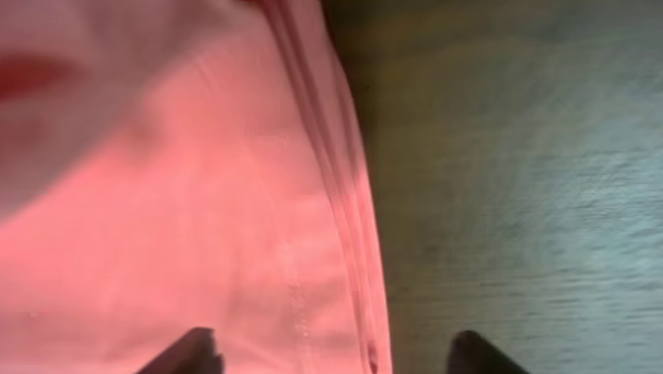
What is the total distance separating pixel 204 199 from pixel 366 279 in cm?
5.2

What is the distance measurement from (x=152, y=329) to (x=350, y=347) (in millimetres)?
67

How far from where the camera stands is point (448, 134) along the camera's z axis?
0.119 meters

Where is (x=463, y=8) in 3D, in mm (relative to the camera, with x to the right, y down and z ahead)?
(28, -38, 103)

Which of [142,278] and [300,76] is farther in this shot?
[142,278]

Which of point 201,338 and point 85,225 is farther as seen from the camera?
point 85,225

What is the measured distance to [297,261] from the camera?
0.468ft

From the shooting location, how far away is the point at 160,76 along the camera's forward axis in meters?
0.118

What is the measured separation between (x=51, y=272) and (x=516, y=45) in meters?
0.152

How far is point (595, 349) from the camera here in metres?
0.149

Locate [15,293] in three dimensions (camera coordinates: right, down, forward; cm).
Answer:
(-10.8, 3.6, 16.7)

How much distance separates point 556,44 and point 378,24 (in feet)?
0.126

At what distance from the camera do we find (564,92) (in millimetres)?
109

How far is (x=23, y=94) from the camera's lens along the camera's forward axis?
0.127 metres

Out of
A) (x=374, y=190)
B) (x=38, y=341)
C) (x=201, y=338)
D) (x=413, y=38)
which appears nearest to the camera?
(x=201, y=338)

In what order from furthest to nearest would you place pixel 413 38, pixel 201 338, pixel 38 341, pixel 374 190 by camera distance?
pixel 38 341 → pixel 374 190 → pixel 413 38 → pixel 201 338

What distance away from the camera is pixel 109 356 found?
0.585 ft

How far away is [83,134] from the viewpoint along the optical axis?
129mm

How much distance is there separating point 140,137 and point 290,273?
0.186 ft

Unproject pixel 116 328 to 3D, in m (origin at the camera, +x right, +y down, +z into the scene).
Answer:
(-0.074, 0.048, 0.168)

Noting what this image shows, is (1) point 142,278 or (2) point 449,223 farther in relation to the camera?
(1) point 142,278

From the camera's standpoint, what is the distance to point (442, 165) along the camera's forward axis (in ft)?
0.403

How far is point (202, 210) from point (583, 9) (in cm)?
10.6
